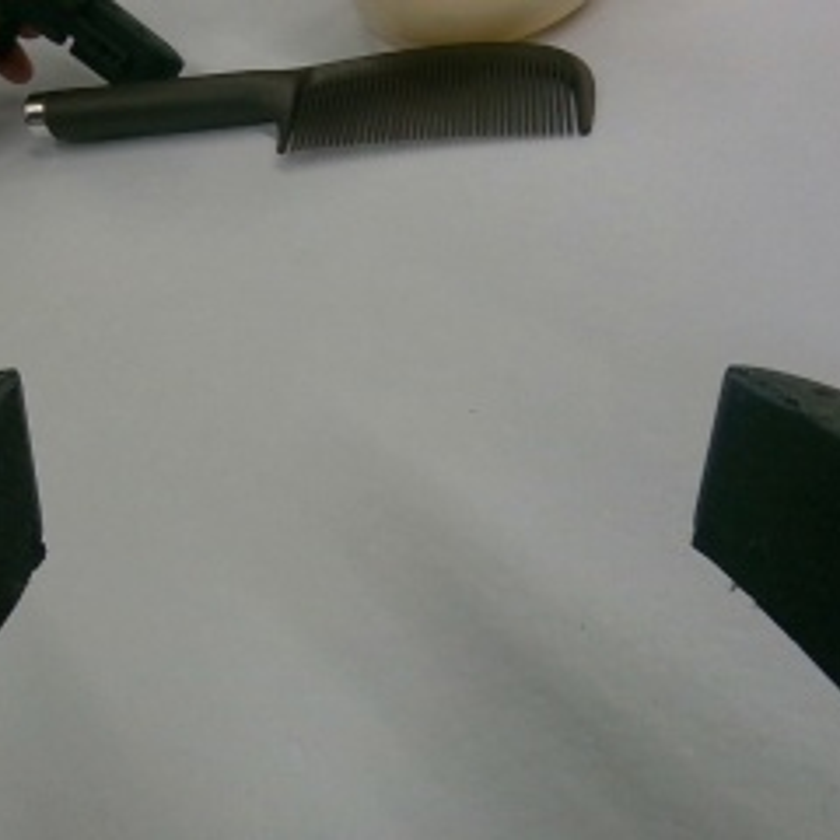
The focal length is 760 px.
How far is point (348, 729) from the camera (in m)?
0.150
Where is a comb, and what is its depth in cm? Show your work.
Location: (453, 92)
Edges: (26, 118), (592, 85)
Apparent size = sqrt((592 - 26)^2 + (118 - 85)^2) = 567 px
Actual size: about 21.5 cm
Distance from the camera = focal length * actual size / apparent size = 760 * 21.5 / 567 = 28.8 cm
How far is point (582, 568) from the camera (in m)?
0.158
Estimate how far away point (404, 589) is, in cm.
16.5
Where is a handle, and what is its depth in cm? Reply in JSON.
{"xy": [229, 99], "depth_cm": 28.5}
